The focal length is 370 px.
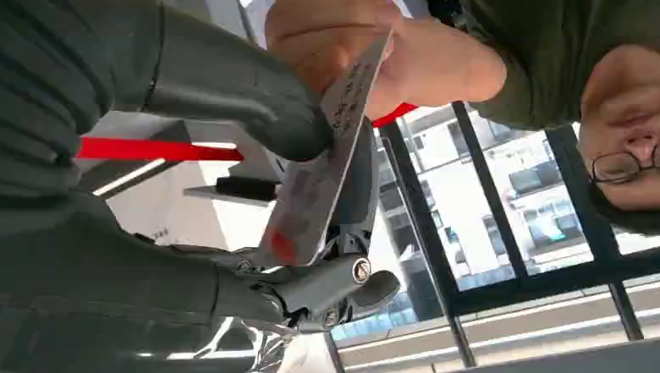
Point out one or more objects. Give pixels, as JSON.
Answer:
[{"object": "white card", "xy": [321, 177]}]

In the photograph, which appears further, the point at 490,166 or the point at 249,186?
the point at 490,166

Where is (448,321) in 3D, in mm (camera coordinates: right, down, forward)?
(1075, 1235, 3308)

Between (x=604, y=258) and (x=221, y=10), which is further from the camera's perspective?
(x=604, y=258)

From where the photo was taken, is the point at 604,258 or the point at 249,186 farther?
the point at 604,258

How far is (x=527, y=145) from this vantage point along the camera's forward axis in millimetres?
2912

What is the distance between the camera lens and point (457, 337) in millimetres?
3285

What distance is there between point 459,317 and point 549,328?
72.5 cm

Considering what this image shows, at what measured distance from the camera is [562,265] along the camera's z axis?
2887 millimetres

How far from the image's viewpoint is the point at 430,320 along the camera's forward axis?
132.95 inches

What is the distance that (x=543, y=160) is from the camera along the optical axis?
288.1cm

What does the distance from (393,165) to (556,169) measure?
4.186 ft

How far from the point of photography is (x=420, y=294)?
3.372m

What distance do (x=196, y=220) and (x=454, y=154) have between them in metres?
2.159

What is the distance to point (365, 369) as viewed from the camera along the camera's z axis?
367.9 cm

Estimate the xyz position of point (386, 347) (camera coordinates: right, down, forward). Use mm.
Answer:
(553, 1585, 3581)

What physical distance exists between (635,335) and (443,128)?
2130mm

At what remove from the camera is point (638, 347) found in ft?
8.078
